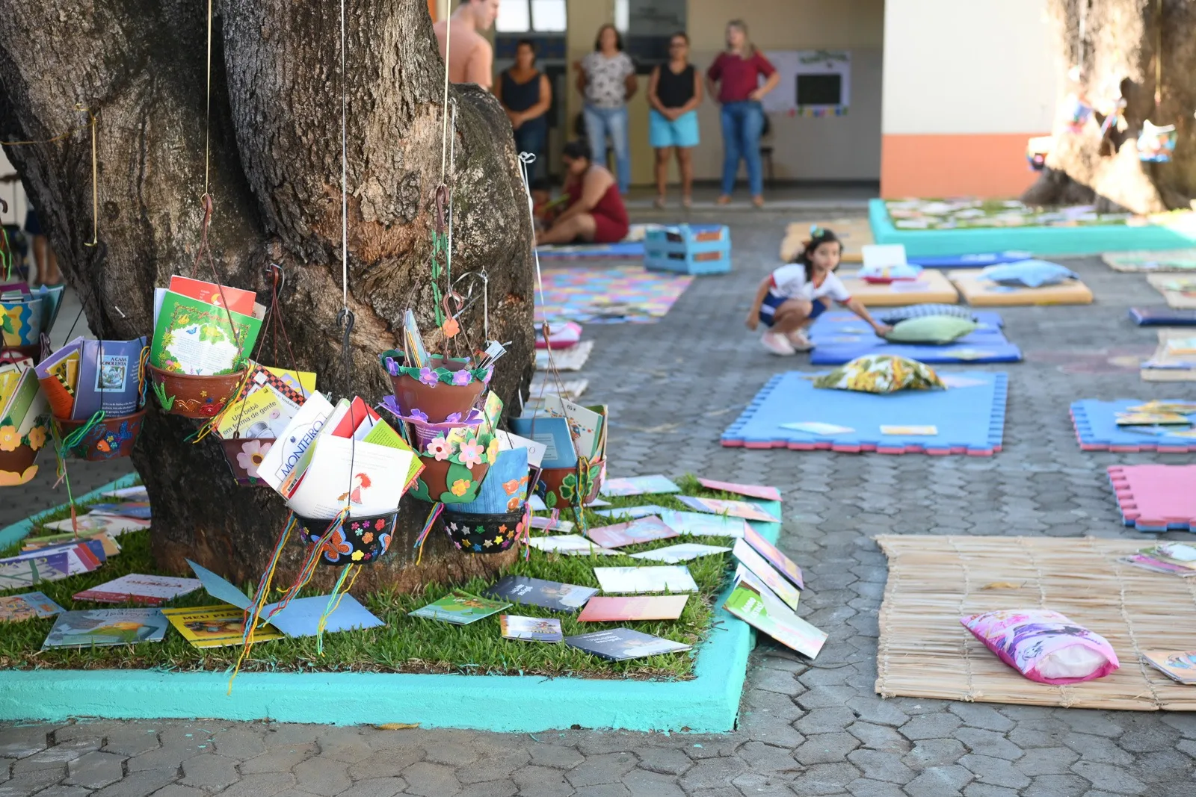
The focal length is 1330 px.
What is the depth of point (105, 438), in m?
3.865
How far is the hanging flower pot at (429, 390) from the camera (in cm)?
357.2
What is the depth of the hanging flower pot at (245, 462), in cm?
373.0
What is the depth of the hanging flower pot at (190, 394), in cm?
358.0
